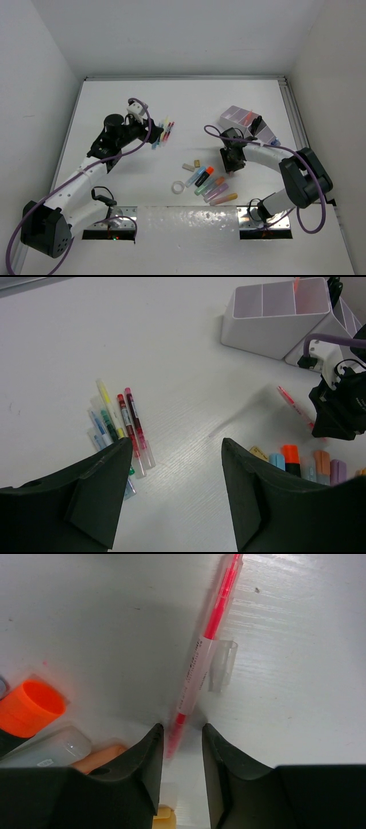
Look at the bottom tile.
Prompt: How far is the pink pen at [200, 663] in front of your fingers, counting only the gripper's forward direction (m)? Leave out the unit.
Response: 0.011

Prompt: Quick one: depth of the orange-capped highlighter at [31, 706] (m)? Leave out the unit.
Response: 0.117

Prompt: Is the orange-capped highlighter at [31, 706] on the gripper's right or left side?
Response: left

